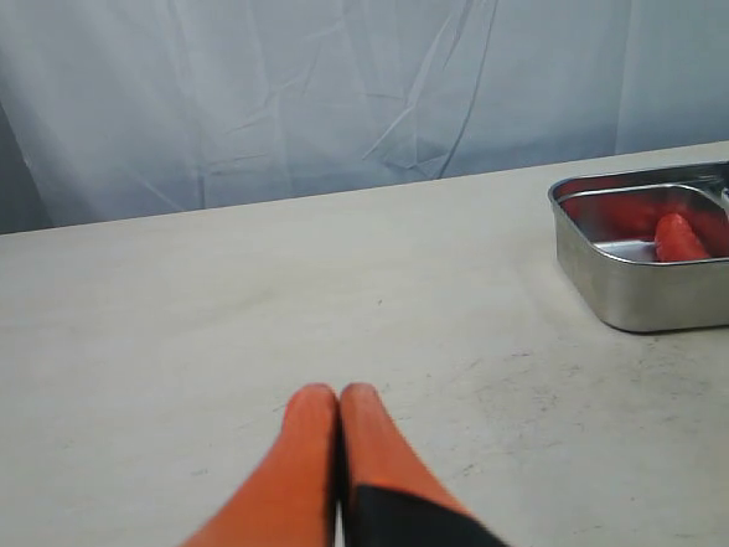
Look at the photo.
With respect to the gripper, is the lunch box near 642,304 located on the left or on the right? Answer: right
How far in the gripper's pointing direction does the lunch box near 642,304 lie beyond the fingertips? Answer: ~28.7 centimeters
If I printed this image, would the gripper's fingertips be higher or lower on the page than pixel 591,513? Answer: higher
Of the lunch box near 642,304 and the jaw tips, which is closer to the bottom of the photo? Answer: the jaw tips
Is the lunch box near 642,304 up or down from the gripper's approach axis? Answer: down
